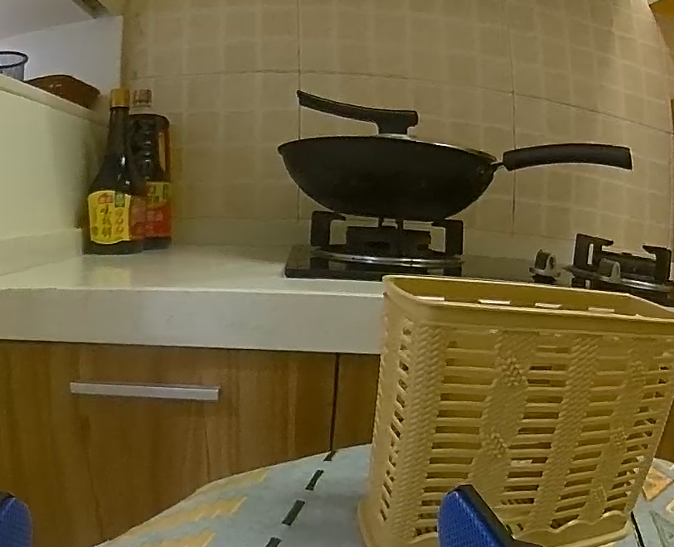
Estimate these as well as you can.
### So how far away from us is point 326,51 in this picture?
Maybe 98.9 cm.

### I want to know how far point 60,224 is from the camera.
About 69.7 cm from the camera.

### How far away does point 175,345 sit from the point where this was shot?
Roughly 42.1 cm from the viewpoint.

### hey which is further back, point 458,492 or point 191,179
Point 191,179 is more distant.

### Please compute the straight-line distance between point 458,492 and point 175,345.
It's about 36.0 cm.

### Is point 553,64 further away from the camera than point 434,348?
Yep.

